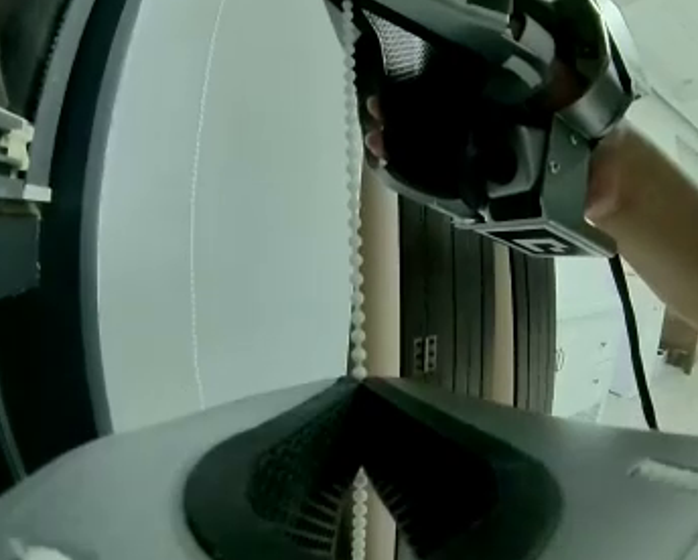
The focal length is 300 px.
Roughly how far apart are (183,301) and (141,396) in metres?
0.109

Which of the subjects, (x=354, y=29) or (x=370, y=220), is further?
(x=370, y=220)

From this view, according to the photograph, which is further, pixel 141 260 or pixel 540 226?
pixel 141 260

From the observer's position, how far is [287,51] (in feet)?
0.808

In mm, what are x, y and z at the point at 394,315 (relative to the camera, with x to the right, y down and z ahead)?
(56, 44, 377)

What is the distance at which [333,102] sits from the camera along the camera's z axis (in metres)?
0.269

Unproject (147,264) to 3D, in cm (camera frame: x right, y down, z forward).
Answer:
(-18.1, -0.9, 24.8)

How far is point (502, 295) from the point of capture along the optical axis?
49.4cm

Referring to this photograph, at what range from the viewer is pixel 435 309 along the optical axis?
41.4cm

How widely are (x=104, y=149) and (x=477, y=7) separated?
299mm

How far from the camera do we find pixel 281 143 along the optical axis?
10.36 inches

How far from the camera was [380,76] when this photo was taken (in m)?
0.123

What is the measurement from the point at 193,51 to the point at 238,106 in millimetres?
74

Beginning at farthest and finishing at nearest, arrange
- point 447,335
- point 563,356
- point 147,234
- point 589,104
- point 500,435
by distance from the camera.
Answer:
point 563,356 → point 447,335 → point 147,234 → point 589,104 → point 500,435

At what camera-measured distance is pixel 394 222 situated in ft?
1.175

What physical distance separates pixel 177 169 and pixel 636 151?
332mm

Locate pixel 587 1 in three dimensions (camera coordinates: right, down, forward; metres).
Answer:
(0.107, -0.119, 0.080)

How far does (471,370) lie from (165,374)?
41.4 centimetres

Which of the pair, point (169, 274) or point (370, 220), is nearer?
point (169, 274)

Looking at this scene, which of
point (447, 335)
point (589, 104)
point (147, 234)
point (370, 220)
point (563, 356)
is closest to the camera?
point (589, 104)

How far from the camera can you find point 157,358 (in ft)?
0.864

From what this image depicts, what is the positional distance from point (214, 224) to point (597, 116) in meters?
0.281

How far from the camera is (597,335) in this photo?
1433 millimetres
